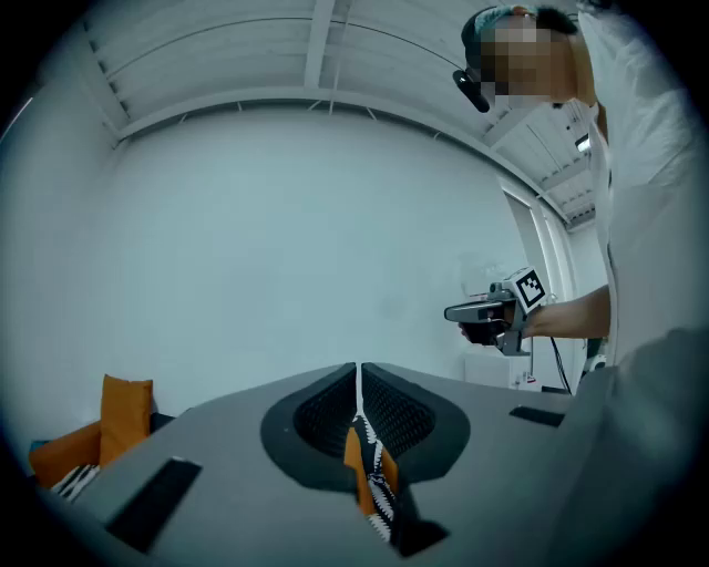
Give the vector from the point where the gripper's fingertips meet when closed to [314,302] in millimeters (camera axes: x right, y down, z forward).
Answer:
(-187, 33, 584)

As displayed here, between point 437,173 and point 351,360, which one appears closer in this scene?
point 351,360

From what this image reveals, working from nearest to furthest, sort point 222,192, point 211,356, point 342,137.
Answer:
point 211,356 → point 222,192 → point 342,137

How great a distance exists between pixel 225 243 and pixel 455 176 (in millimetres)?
1665

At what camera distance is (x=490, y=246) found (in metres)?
1.06

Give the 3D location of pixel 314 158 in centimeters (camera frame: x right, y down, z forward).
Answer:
(-24.9, -73.4, 84.2)

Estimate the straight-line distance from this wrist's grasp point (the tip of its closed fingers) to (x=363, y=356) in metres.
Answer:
0.65

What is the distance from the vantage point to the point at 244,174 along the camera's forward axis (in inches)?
28.62

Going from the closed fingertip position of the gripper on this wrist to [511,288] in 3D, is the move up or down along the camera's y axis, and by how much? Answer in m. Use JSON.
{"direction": "up", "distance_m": 0.043}

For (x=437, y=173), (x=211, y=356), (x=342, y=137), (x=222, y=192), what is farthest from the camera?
(x=437, y=173)

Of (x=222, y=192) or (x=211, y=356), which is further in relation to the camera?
(x=222, y=192)

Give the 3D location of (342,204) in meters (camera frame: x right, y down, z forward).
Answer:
(-0.069, -0.408, 0.821)

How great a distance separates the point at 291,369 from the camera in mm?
619

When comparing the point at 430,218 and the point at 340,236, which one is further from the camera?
the point at 430,218

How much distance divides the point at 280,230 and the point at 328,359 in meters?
0.61

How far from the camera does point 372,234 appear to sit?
82.5cm

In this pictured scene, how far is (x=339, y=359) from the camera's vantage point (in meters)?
0.67

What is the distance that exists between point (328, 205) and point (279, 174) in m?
0.34

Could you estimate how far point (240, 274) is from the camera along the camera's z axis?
2.113 feet

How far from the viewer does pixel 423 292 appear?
0.83 m

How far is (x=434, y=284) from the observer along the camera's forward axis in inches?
33.78

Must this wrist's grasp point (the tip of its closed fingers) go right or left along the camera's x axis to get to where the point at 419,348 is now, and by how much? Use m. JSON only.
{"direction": "right", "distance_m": 0.303}

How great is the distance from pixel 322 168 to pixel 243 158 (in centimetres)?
49.3

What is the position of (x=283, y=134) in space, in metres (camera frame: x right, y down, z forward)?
(-0.480, -0.976, 0.833)

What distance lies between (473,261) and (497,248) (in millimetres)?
525

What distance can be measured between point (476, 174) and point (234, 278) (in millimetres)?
2086

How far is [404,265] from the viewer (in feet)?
2.74
